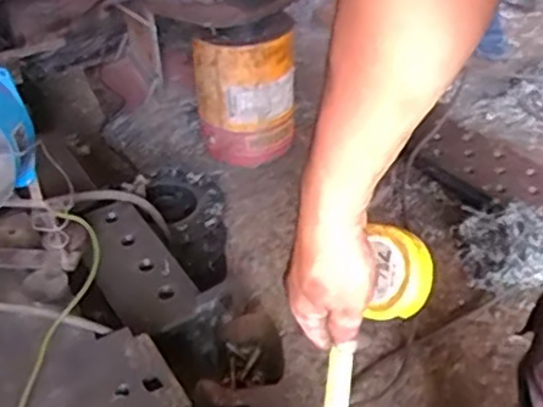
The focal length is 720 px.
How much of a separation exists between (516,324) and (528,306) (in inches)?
2.20

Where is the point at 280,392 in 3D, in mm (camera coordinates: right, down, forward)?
(14, 352, 1359)

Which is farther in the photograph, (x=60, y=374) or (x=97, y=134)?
(x=97, y=134)

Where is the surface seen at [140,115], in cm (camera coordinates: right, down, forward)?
(-38.6, -26.2, 208.7)

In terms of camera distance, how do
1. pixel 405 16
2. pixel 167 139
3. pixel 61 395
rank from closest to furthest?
pixel 405 16
pixel 61 395
pixel 167 139

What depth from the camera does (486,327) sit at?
4.900 ft

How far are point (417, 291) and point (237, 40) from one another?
4.302ft

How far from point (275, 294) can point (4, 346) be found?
729 millimetres

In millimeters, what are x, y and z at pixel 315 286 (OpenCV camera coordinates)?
(32, 63, 549)

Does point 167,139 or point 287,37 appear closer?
point 287,37

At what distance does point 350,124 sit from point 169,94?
1.708 m

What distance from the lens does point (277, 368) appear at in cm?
132.9

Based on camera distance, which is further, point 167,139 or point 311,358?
point 167,139

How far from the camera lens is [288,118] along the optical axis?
1.905 m

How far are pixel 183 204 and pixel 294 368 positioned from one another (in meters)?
0.414

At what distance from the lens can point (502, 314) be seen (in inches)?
59.64

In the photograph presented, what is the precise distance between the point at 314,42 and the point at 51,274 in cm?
172.3

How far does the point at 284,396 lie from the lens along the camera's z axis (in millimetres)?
1369

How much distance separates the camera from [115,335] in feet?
3.196

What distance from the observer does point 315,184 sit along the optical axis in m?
0.526

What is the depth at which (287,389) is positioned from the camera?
4.556ft

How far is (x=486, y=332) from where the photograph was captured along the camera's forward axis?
1.484 meters

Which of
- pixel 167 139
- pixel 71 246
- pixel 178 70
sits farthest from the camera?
pixel 178 70
